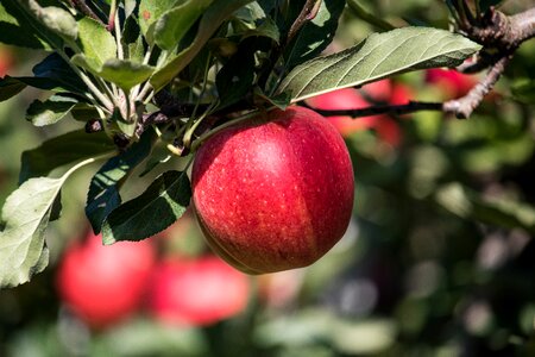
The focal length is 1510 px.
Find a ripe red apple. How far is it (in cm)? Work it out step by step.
Location: (274, 190)
Endpoints: (213, 249), (335, 130)
Size in pixels = sqrt((335 - 213)^2 + (249 - 130)^2) = 170 px
True size ≈ 7.9 cm
Depth = focal length * true size / size in pixels = 1510 * 7.9 / 170 = 70.2 cm
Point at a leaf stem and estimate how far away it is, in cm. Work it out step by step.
Location: (88, 83)
Endpoints: (58, 50), (112, 111)
Size in pixels = sqrt((112 - 58)^2 + (111 - 50)^2) = 81 px
True size ≈ 3.7 cm
Depth = focal length * true size / size in pixels = 1510 * 3.7 / 81 = 69.0 cm
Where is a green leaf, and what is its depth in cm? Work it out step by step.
Location: (378, 61)
Endpoints: (281, 85), (469, 39)
Size in pixels = sqrt((469 - 281)^2 + (85 - 39)^2) = 194 px
True size ≈ 8.8 cm
Depth = focal length * true size / size in pixels = 1510 * 8.8 / 194 = 68.5 cm
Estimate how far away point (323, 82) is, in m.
0.696
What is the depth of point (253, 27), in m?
0.680
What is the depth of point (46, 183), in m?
0.724
